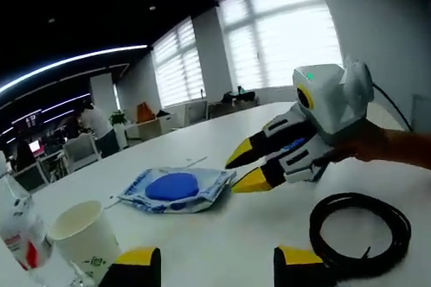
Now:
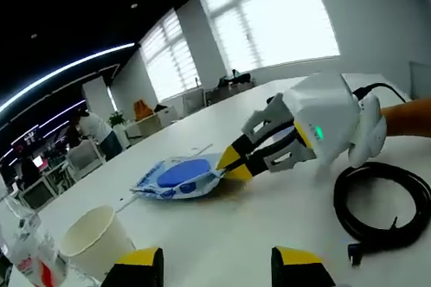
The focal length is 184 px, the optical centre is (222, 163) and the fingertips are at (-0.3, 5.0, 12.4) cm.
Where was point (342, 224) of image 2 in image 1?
[314, 249]
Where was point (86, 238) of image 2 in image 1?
[74, 226]
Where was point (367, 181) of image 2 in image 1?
[346, 210]
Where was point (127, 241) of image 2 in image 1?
[112, 237]
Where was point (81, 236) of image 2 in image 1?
[69, 224]
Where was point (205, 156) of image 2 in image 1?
[194, 169]
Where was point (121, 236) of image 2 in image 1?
[107, 231]
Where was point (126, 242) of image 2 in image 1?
[111, 238]
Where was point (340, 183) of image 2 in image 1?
[318, 211]
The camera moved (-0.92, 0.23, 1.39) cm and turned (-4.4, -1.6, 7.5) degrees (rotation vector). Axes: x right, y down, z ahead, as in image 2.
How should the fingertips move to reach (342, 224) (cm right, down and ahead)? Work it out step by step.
In image 1: (314, 249)
Lens distortion: too large to triangulate
Estimated depth ≈ 14.5 cm
Right of the camera ≈ 11.8 cm
Down from the camera ≈ 5.9 cm
Offset = (right, down, depth) - fingertips = (11.8, 5.9, 14.5) - (-0.3, 5.0, 12.4) = (12.1, 0.9, 2.1) cm
If I closed now, would that point be between the fingertips? no
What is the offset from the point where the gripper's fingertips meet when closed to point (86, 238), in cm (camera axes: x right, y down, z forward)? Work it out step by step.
In image 1: (74, 226)
Lens distortion: too large to triangulate
Estimated depth ≈ 13.8 cm
Right of the camera ≈ -13.9 cm
Down from the camera ≈ 7.6 cm
Offset = (right, down, depth) - fingertips = (-13.9, 7.6, 13.8) - (-0.3, 5.0, 12.4) = (-13.6, 2.6, 1.4) cm
If I closed now, would that point be between the fingertips? no
